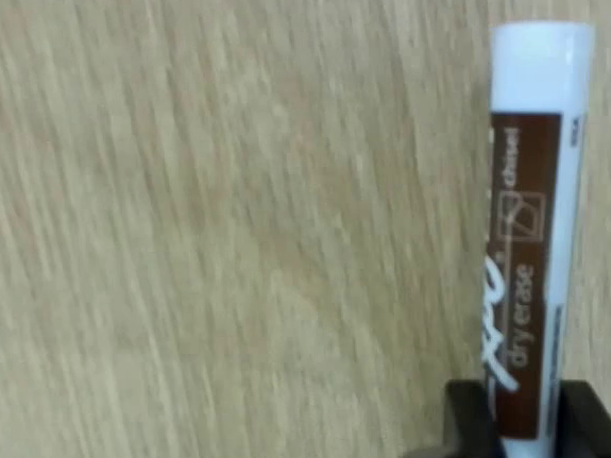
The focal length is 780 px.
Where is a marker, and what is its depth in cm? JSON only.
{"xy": [528, 230], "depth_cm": 14.0}
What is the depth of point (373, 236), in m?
0.17
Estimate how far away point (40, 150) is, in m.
0.17
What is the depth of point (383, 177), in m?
0.17
